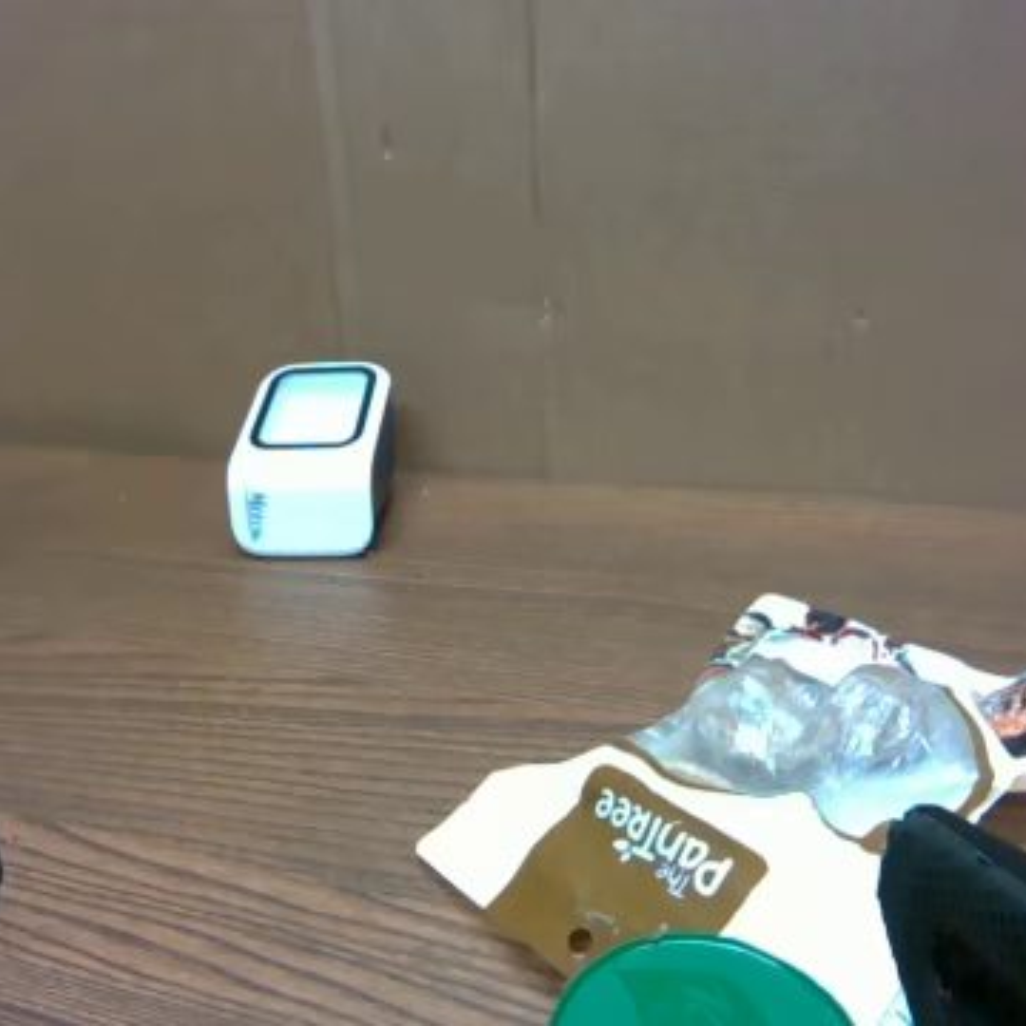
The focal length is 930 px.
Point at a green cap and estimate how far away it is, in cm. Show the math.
Location: (676, 978)
Endpoints: (574, 980), (813, 980)
Size in pixels = 813 - 574 = 239 px
True size ≈ 4.9 cm
Distance from the camera = focal length × true size / size in pixels = 930 × 4.9 / 239 = 19.1 cm
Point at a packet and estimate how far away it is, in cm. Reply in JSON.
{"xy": [702, 830], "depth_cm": 29.3}
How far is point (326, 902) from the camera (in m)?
0.32
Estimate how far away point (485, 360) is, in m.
0.63
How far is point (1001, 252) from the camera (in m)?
0.50
